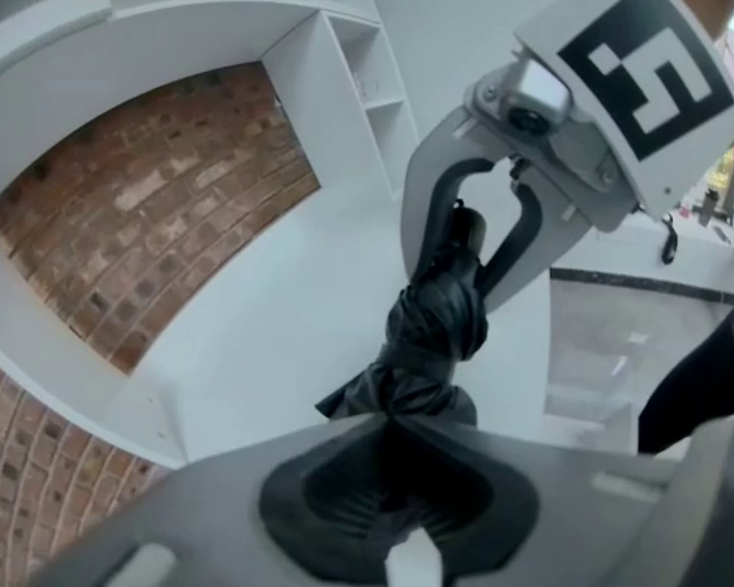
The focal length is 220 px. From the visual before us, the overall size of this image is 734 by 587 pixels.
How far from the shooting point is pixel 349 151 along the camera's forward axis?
0.53 m

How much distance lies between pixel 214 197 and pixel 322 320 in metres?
0.44

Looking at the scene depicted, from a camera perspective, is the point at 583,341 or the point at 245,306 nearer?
the point at 245,306

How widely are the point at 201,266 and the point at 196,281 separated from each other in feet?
0.12

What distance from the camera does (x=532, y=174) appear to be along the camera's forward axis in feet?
0.31

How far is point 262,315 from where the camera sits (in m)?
0.42

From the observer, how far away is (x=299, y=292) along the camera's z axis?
17.04 inches

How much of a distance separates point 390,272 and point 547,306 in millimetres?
249

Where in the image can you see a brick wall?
[147, 209]

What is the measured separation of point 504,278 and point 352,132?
54.1 centimetres

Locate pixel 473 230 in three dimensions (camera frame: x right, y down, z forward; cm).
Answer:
(8.0, -4.9, 16.0)

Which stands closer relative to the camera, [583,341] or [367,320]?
[367,320]

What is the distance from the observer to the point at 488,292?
14.1 centimetres

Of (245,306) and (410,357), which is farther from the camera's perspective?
(245,306)

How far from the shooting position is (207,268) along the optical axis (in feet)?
1.63

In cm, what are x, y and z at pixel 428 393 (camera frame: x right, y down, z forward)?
(3.5, 5.8, 12.1)

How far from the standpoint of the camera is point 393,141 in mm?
693

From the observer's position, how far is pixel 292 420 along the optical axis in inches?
9.91
